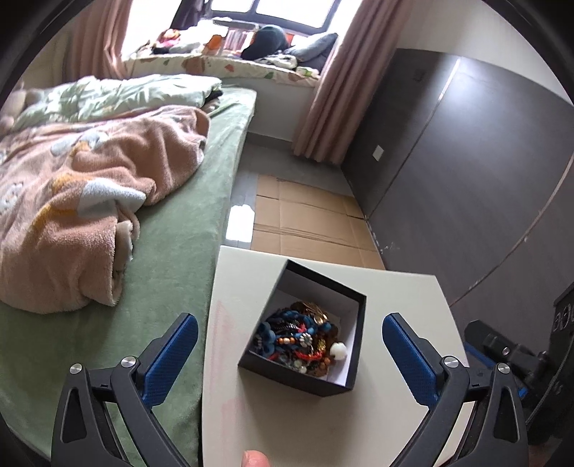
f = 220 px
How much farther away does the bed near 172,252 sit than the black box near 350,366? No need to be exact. Close to 76 mm.
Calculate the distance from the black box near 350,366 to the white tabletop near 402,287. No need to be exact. About 222 mm.
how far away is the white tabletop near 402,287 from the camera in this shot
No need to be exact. The camera is 351 mm from the white tabletop near 402,287.
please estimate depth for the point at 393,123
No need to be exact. About 1071 mm.
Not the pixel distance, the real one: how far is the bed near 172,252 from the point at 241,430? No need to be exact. They're about 227 mm apart.
